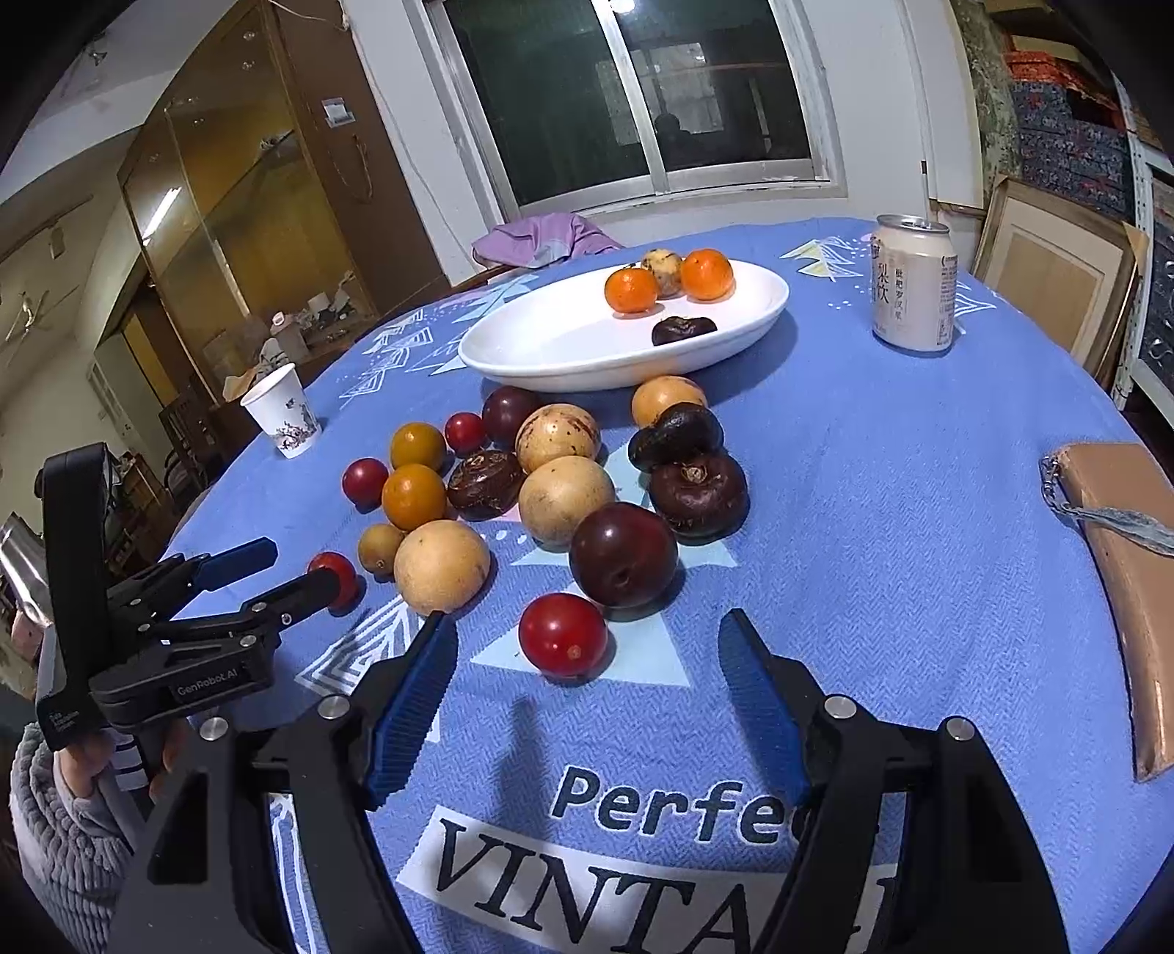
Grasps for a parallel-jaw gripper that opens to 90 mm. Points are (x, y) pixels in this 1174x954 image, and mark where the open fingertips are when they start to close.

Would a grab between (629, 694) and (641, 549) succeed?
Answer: No

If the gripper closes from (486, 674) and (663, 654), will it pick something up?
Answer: Yes

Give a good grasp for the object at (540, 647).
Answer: [[510, 685], [630, 608]]

